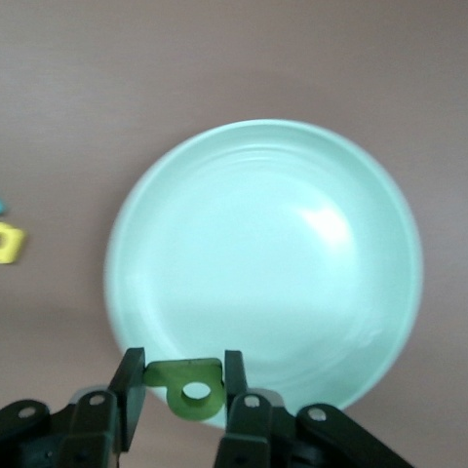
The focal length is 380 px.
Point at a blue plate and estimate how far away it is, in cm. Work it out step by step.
Pixel: (265, 239)
Opposite edges: (124, 204), (416, 309)
Size in pixels = sqrt((416 - 124)**2 + (309 - 204)**2) = 310 px
True size ~ 19.9 cm
Depth = focal length * true size / size in pixels = 380 * 19.9 / 310 = 24.4 cm
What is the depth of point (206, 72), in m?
0.26
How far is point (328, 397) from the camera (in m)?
0.25
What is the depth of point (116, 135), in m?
0.25
